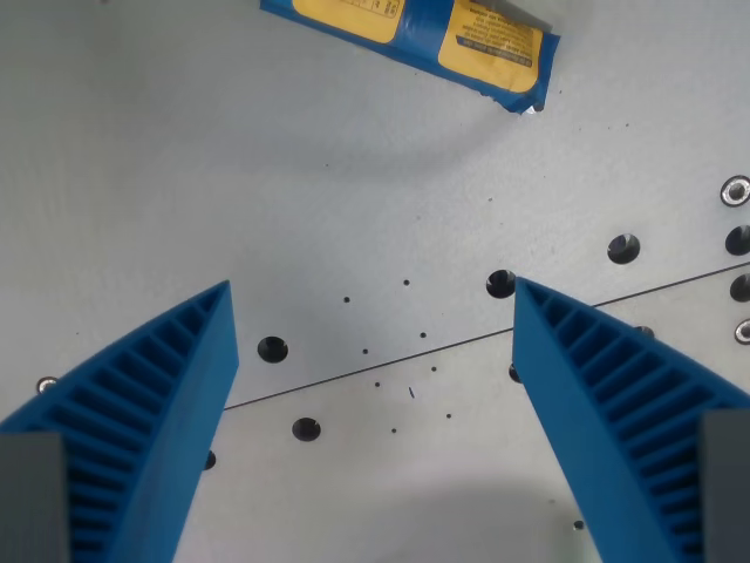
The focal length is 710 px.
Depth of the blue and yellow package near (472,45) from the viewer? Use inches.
approximately 12.8 in
